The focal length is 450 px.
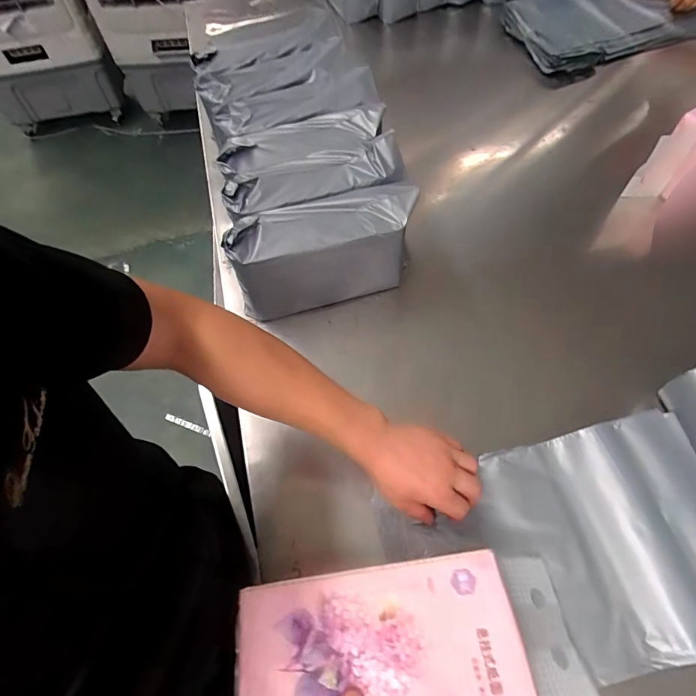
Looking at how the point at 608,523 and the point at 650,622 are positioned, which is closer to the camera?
the point at 650,622

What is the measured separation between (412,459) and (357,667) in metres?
0.18

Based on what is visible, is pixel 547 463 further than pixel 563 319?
No

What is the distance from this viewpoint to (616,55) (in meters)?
1.07

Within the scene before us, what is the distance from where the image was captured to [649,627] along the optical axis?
1.524ft

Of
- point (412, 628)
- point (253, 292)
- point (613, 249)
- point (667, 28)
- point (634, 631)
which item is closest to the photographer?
point (412, 628)

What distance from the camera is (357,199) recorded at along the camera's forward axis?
23.47 inches

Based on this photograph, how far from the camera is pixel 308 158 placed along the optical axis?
0.66m

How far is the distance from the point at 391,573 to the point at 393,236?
0.40 m

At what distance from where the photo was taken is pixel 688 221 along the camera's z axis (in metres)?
0.79

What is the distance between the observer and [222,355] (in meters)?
0.41

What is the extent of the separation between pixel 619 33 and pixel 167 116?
189.9 centimetres

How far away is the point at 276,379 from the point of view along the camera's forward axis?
0.43 metres

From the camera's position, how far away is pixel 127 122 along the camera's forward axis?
7.396 feet

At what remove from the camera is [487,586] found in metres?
0.41

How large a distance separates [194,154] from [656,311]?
211.7cm

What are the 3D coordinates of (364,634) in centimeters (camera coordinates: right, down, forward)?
(1.5, 25.2, 39.4)

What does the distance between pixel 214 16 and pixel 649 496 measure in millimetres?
1917

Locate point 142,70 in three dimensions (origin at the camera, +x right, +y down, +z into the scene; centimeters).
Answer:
(-92.6, -124.9, 201.7)

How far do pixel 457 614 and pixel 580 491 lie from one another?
0.23 metres

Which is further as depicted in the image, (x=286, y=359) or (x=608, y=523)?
(x=608, y=523)

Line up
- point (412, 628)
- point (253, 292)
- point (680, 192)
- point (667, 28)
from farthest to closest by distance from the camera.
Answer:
point (667, 28) → point (680, 192) → point (253, 292) → point (412, 628)

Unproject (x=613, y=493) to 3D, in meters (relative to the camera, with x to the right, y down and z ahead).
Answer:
(0.314, 0.172, 0.530)
